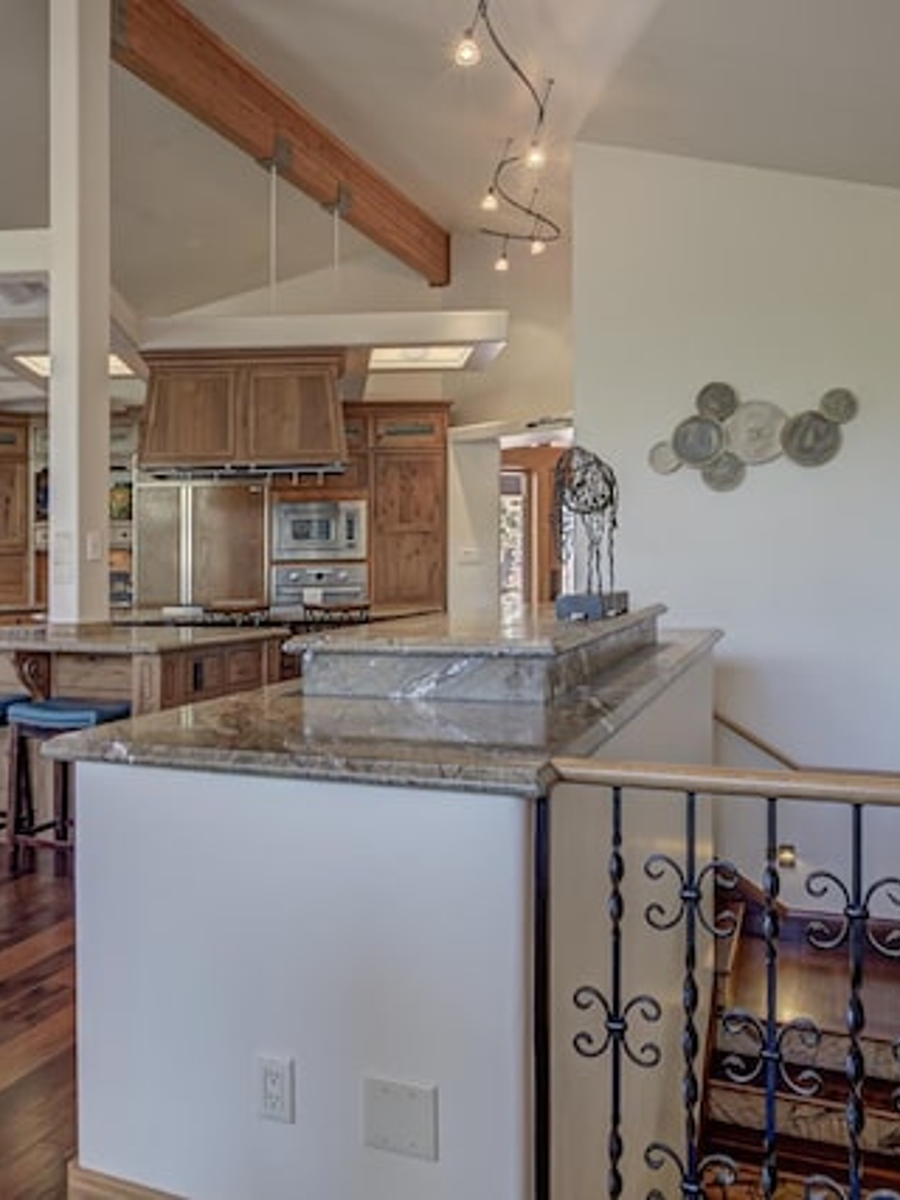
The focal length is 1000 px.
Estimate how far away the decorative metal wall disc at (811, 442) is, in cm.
462.5
